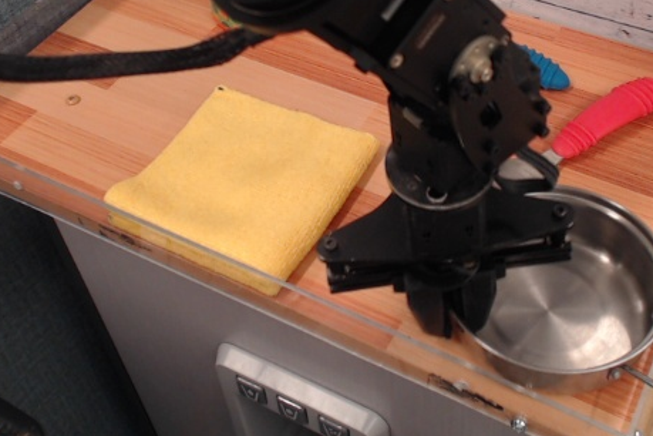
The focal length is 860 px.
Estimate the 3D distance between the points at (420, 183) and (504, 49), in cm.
7.1
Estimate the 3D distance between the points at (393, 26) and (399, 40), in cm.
0.5
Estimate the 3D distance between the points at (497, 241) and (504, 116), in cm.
8.1
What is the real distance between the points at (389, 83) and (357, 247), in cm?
7.8
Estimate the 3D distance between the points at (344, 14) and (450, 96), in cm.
5.6
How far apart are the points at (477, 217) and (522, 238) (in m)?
0.044
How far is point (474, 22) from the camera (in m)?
0.241
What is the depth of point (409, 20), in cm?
22.5
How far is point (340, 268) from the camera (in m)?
0.349
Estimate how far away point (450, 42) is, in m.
0.239
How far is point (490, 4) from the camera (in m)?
0.245
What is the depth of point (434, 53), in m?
0.237
